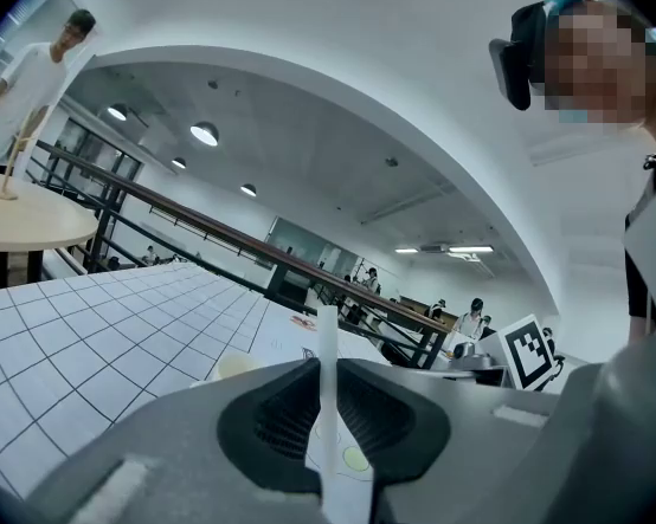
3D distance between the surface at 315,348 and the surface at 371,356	28.2 centimetres
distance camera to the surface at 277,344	46.0 centimetres
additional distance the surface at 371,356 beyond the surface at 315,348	13.2 centimetres
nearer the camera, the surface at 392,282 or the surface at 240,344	the surface at 240,344
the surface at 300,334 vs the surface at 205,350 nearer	the surface at 205,350
